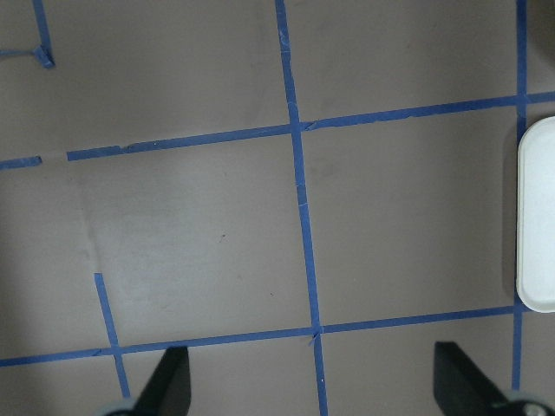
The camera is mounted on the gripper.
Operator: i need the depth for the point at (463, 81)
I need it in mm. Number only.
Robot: 418
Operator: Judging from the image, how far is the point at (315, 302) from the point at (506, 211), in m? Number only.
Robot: 0.238
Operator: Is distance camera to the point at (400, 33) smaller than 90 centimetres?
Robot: Yes
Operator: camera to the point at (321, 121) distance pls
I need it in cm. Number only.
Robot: 43.0
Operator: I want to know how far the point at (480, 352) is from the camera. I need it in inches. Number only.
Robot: 19.2
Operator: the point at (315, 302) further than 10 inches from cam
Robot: Yes
